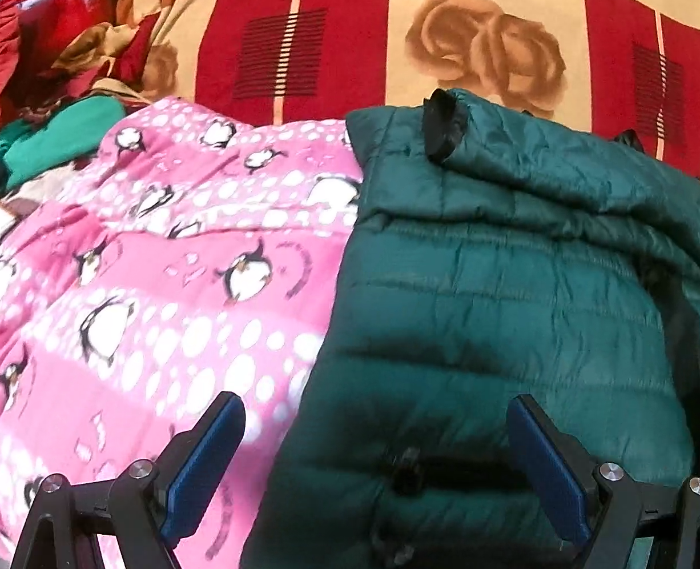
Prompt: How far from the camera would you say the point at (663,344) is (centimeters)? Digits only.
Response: 14.9

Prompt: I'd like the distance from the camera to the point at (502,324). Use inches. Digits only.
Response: 6.4

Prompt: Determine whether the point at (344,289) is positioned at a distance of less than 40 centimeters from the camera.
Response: yes

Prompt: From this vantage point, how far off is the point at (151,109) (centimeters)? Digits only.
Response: 35.5

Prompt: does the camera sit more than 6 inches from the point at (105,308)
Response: yes

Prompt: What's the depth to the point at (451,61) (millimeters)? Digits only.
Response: 348

